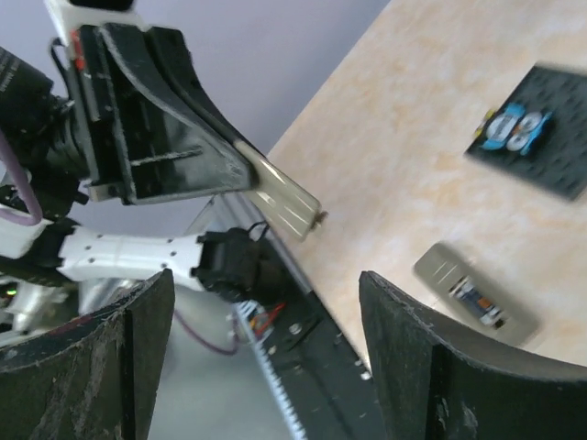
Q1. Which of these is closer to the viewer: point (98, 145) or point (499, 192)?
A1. Should be point (98, 145).

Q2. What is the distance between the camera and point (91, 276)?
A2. Looks like 20.8 inches.

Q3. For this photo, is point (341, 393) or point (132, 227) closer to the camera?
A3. It looks like point (341, 393) is nearer.

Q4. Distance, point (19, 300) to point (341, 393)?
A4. Approximately 46.4 inches.

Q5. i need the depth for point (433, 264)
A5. 17.6 inches from the camera.

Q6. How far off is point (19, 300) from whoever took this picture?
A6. Depth: 47.5 inches.

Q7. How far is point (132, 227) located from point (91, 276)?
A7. About 11.5 inches apart.

